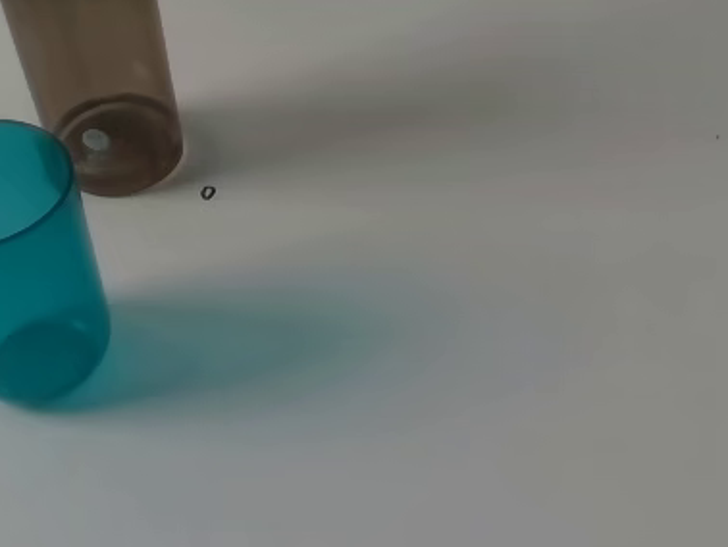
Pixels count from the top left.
### How far away does pixel (x=673, y=449) sit from the point where this was shot? Use mm.
439

### How much farther off is pixel (x=494, y=207) than the bottle near (x=79, y=16)? Use mm.
70

### Give an estimate of the distance between pixel (x=673, y=449) and the bottle near (x=79, y=16). Use mm.
279

### 430 millimetres — is pixel (x=576, y=170) closer than that to the camera? True or false?
false

### how far pixel (x=717, y=390) from pixel (x=576, y=170)
Use mm.
130

### Camera distance of pixel (x=6, y=251)? Use mm.
383

### Judging from the image, how far is pixel (x=272, y=482) from pixel (x=494, y=207)? Use mm.
170

